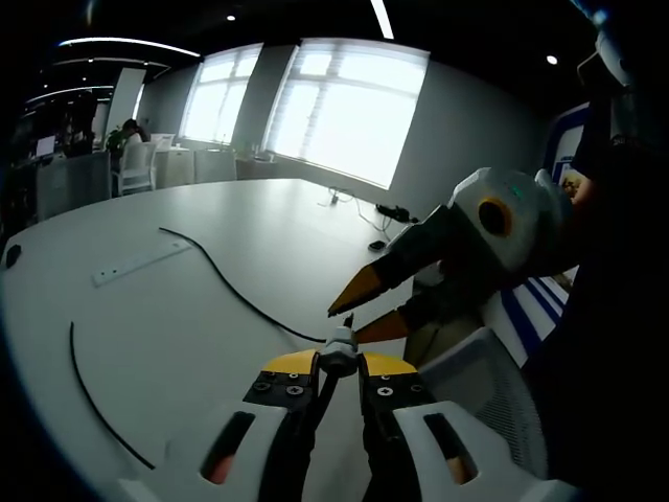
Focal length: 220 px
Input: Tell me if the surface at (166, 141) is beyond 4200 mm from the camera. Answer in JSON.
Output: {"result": false}
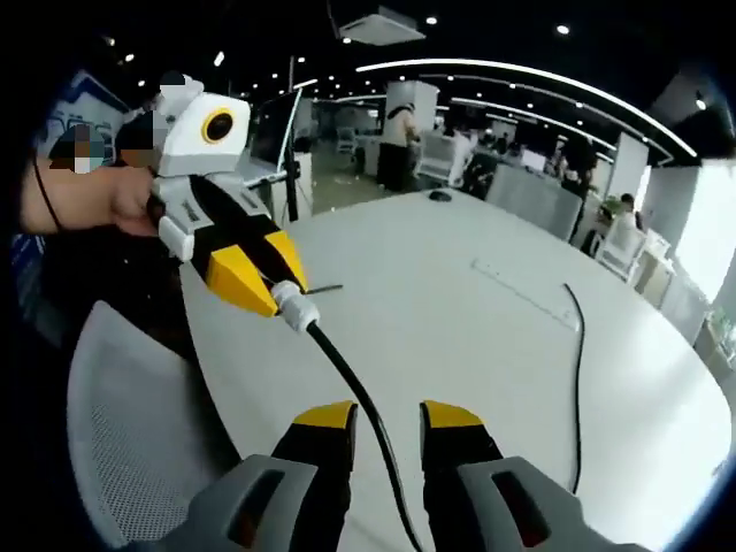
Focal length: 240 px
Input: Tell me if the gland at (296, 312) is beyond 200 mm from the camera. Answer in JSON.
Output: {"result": false}
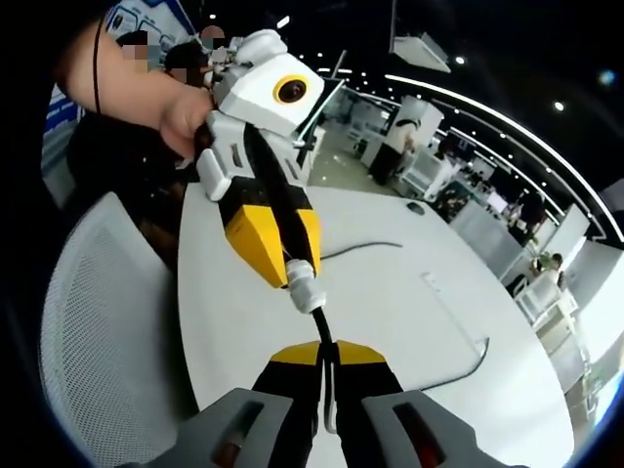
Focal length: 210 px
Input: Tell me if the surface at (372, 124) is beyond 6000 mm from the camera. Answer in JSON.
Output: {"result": false}
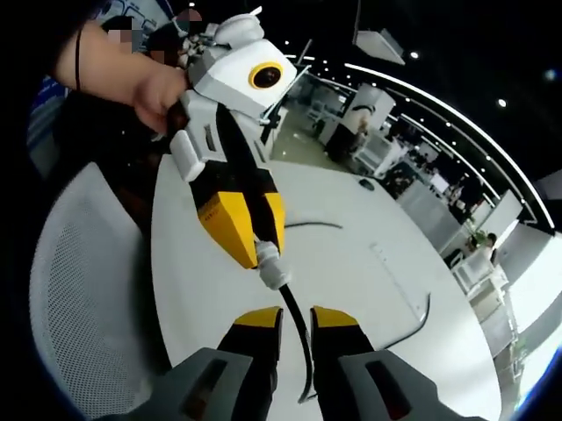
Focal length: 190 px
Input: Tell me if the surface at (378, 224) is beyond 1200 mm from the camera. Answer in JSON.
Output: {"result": false}
